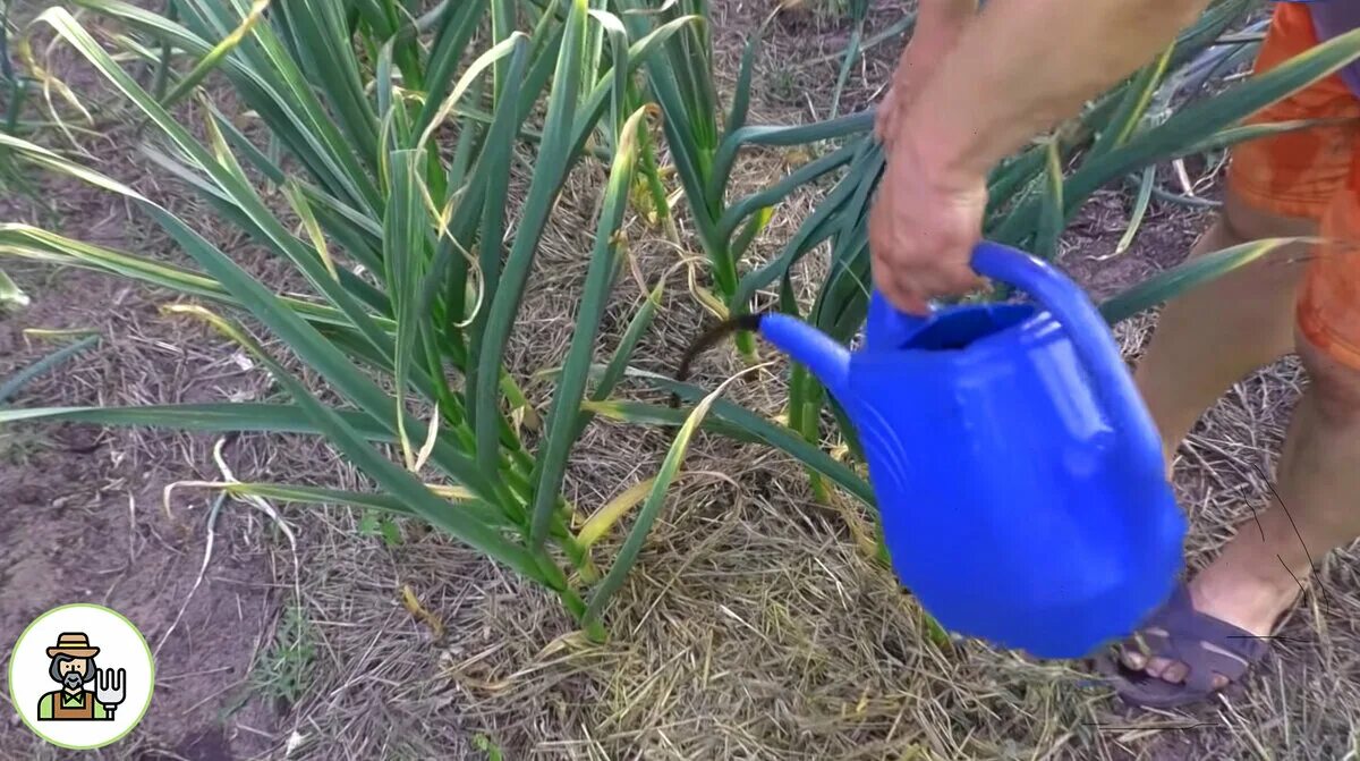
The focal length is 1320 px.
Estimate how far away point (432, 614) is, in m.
1.506
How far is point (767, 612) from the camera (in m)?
1.467
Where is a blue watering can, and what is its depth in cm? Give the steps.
Pixel: (1006, 459)
Edges: (876, 292), (1124, 634)
Span in pixels = √((1124 - 876)² + (634 - 292)²) = 422 px
Real span ≈ 30.5 cm
Depth = focal length × real span / span in pixels = 1320 × 30.5 / 422 = 95.4 cm
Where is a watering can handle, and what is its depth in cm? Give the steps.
Pixel: (1081, 339)
Edges: (988, 242), (1163, 470)
Span in pixels = √((1163 - 988)² + (470 - 242)²) = 287 px
Real span ≈ 19.3 cm
Depth = focal length × real span / span in pixels = 1320 × 19.3 / 287 = 88.8 cm
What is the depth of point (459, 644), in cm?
148.6
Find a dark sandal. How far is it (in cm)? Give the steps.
Pixel: (1188, 650)
Edges: (1106, 675), (1266, 640)
Span in pixels = √((1266 - 1106)² + (675 - 640)²) = 164 px
Real span ≈ 17.4 cm
Depth = focal length × real span / span in pixels = 1320 × 17.4 / 164 = 140.0 cm
